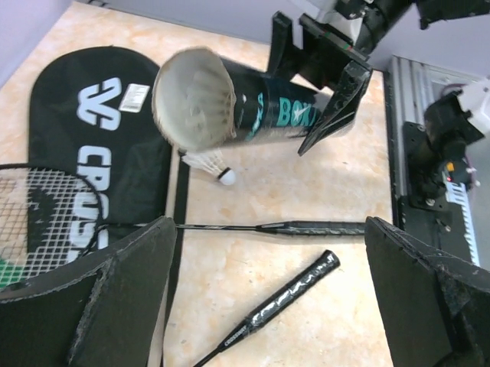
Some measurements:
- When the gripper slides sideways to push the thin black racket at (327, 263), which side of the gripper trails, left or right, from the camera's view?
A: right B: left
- B
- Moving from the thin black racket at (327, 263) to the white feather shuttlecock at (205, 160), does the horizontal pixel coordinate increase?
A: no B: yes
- A
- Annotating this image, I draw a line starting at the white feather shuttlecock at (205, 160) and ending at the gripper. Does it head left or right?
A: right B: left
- A
